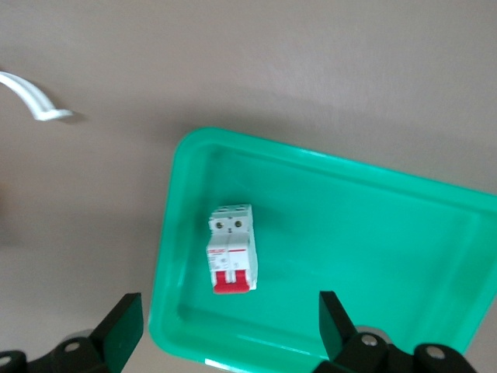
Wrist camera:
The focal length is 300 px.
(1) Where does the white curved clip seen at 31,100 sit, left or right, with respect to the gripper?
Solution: left
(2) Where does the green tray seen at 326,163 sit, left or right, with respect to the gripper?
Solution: right
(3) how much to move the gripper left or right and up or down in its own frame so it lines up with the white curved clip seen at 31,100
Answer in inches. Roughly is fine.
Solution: left: 8 inches, up: 5 inches
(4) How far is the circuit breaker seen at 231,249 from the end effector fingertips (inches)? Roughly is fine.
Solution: roughly 4 inches
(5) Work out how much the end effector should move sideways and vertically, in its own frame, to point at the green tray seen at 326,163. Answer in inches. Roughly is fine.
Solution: right: 3 inches, up: 3 inches
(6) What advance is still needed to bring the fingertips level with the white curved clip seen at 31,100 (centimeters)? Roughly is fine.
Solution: roughly 14 centimeters
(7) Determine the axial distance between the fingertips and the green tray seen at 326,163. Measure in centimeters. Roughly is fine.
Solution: roughly 12 centimeters
